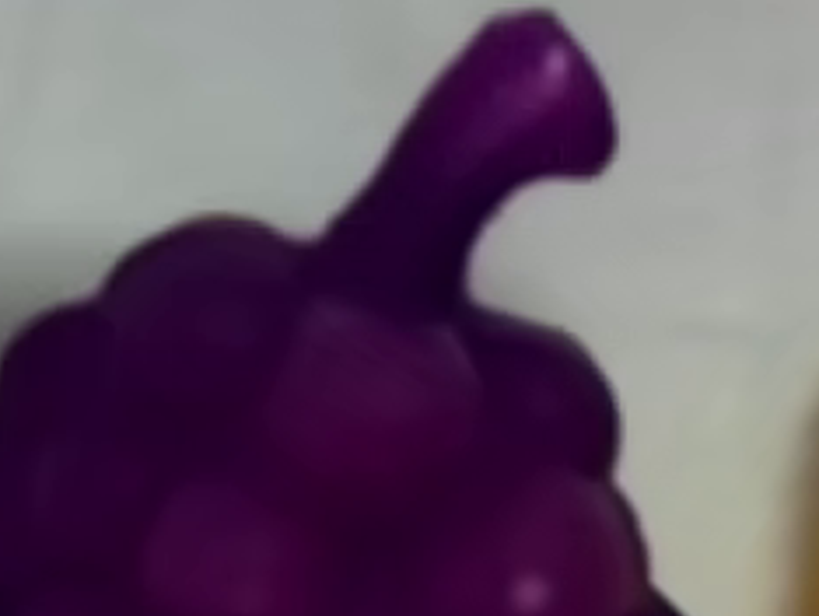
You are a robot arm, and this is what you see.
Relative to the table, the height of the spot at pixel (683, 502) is 0.0 centimetres.
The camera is 35.3 centimetres above the table.
